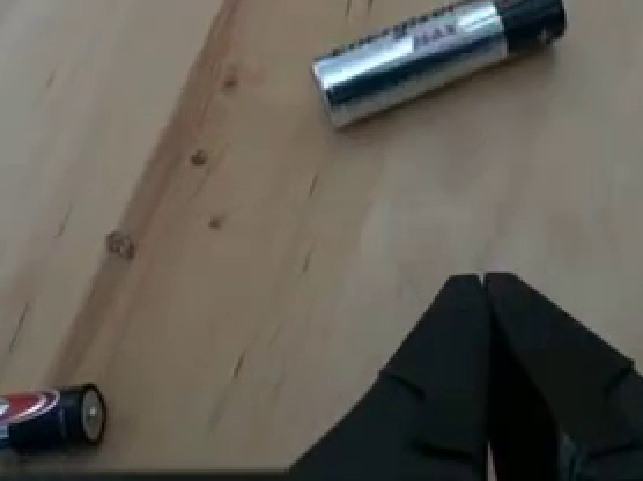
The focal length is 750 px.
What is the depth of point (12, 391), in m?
0.130
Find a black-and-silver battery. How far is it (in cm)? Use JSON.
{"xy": [493, 26], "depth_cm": 14.3}
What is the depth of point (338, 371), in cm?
12.8
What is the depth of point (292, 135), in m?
0.149
